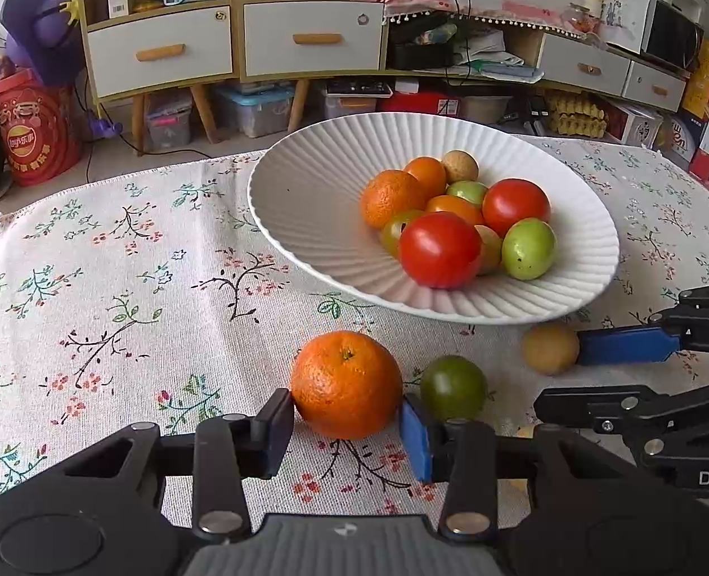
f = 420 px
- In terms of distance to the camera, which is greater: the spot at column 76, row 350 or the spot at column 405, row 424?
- the spot at column 76, row 350
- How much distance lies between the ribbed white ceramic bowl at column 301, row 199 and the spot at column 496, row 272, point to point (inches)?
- Estimated: 4.3 in.
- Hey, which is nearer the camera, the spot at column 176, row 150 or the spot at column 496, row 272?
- The nearer one is the spot at column 496, row 272.
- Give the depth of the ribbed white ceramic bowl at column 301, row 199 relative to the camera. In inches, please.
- I'd say 8.9 in.
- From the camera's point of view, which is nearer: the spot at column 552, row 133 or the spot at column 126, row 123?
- The spot at column 126, row 123, I think.
